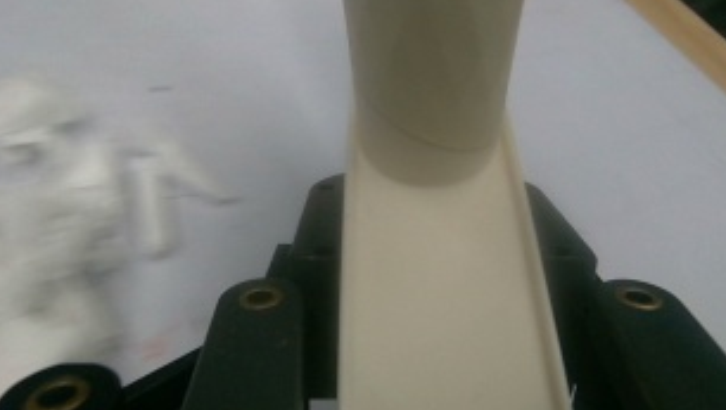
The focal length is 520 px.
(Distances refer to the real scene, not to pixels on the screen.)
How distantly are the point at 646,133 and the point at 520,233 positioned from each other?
18.5 centimetres

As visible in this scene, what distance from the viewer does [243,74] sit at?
0.197m

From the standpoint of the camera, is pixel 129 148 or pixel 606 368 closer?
pixel 606 368

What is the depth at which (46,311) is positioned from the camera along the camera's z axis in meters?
0.130

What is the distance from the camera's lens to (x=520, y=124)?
0.216 m

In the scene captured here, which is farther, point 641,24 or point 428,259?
point 641,24

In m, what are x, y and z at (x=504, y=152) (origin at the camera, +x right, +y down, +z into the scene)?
(0.027, -0.010, 0.097)

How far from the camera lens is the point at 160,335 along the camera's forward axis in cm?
13.4

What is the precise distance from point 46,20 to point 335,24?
0.364 feet

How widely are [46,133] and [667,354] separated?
0.174 meters

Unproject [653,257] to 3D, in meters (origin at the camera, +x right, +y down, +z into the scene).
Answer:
(0.109, 0.020, 0.189)

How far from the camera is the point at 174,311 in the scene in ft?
0.454

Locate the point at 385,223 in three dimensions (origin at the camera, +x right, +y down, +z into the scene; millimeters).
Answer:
(4, 3, 86)

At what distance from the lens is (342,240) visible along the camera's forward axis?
0.085 m

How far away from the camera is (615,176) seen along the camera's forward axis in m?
0.210

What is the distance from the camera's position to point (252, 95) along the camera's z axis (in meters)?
0.191

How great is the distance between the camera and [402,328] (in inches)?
2.89

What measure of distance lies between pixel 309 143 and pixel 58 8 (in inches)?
4.33

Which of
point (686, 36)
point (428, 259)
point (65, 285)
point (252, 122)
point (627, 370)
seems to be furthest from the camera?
point (686, 36)

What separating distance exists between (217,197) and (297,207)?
0.025 metres

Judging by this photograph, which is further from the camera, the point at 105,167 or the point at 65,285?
the point at 105,167

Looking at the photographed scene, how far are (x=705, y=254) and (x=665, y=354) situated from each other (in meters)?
0.167

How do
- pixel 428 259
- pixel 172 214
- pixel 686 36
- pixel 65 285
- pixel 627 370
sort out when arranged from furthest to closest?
pixel 686 36
pixel 172 214
pixel 65 285
pixel 428 259
pixel 627 370
